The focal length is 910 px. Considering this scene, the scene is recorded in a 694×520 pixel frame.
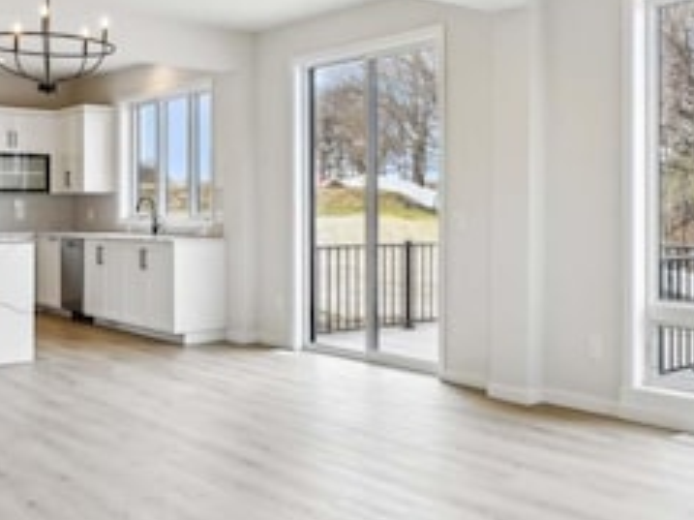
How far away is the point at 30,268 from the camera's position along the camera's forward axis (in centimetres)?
722

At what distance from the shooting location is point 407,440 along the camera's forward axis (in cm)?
461

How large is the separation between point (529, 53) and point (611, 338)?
68.2 inches

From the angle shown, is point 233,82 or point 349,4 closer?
point 349,4

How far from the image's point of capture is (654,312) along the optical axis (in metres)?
4.89

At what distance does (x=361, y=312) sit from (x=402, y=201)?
1.08m

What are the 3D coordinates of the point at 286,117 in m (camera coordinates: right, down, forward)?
(-0.47, -1.19, 7.61)

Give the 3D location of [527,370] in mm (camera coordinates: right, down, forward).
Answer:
(1098, 656, 5433)

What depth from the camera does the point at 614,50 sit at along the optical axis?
492 cm

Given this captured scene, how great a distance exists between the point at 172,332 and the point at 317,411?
3.15m

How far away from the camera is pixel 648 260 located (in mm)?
4928

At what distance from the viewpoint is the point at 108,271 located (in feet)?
30.2

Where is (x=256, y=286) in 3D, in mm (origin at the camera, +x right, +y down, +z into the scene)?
(-740, 210, 8071)

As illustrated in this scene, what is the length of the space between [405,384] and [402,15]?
2.57 m

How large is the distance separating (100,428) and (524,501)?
2.47 metres

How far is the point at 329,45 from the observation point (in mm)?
7081

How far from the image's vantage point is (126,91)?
997 centimetres

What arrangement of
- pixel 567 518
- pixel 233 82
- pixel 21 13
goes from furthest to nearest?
1. pixel 233 82
2. pixel 21 13
3. pixel 567 518

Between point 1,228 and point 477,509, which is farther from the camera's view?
point 1,228

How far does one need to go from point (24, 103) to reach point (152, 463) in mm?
7573

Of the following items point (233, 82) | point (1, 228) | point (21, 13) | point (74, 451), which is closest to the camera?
point (74, 451)

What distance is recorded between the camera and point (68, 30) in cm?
742
